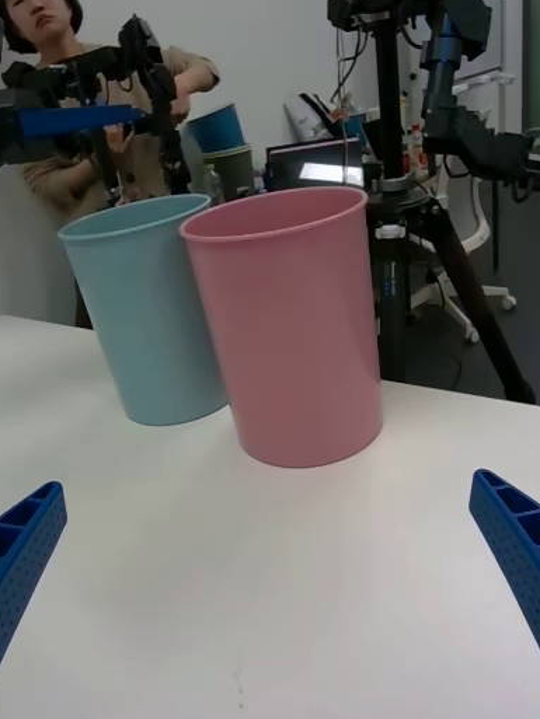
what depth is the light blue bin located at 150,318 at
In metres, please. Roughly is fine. 0.54 metres.
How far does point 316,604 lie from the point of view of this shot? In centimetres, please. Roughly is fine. 37 centimetres.
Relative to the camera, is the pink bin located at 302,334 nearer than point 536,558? No.
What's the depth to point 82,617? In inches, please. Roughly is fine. 15 inches.
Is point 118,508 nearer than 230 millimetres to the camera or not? No.
